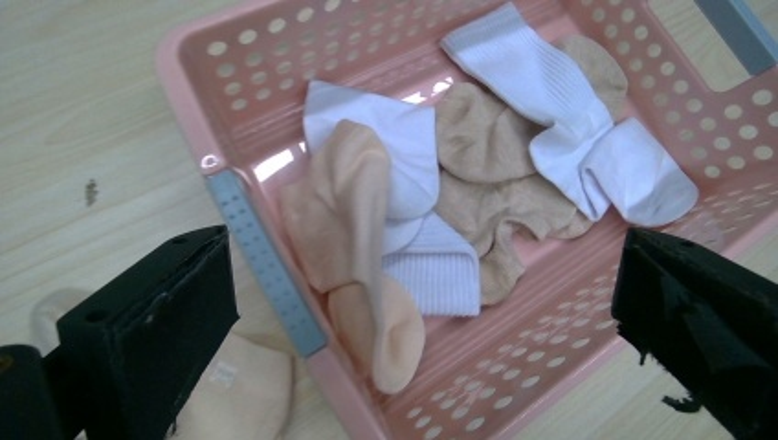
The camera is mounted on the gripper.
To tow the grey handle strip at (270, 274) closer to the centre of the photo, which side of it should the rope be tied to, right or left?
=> Right.
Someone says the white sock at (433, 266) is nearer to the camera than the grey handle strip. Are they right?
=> No.
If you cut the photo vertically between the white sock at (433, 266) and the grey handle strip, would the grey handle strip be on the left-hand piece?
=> Yes.
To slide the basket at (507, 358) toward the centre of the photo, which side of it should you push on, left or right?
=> Right.
